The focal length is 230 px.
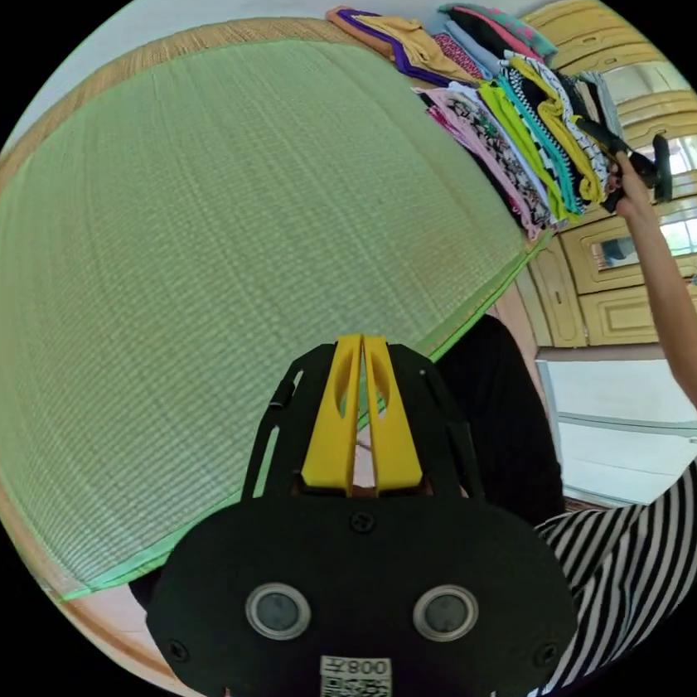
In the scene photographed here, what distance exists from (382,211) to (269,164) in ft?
0.675

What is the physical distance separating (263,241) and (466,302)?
36.8cm

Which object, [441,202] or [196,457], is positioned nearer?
[196,457]

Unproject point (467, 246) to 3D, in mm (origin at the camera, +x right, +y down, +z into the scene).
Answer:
(245, -214, 423)

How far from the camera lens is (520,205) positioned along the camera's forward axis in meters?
0.473

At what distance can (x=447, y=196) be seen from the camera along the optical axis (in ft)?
1.356

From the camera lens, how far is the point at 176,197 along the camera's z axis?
0.250 meters

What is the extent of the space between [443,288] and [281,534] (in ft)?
1.390

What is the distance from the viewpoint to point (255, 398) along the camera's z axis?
11.16 inches

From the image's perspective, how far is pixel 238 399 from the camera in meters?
0.276

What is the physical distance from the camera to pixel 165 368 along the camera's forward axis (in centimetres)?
24.6

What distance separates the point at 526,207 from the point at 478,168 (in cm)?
17.7

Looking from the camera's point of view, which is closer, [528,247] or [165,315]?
[165,315]

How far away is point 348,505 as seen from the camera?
0.170 feet

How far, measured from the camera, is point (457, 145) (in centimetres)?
44.6

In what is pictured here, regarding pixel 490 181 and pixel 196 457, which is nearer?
pixel 196 457

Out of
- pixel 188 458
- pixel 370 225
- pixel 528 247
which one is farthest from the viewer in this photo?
pixel 528 247

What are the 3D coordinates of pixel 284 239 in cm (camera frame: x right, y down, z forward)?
(-9.1, -15.2, 30.4)

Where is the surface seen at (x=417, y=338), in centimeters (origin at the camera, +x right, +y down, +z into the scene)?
(11.1, -1.6, 36.7)

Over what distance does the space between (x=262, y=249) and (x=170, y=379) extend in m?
0.210

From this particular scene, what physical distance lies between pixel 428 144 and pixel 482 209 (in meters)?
0.207

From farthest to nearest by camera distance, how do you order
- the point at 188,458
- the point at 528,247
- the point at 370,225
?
the point at 528,247 > the point at 370,225 > the point at 188,458

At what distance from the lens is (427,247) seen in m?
0.385
